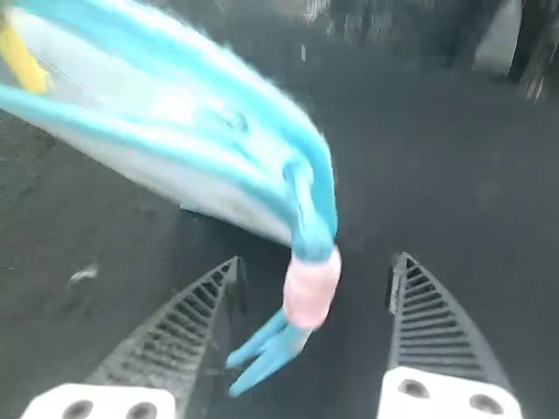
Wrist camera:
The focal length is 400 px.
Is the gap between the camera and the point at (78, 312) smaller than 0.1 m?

No

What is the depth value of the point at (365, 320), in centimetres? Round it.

Maybe 24 cm.

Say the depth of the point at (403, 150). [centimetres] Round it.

32 cm, roughly.

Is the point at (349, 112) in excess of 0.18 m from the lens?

Yes

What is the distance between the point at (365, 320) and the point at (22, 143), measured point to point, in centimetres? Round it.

roughly 30 cm

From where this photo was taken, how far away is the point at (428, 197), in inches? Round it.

The depth is 12 in.

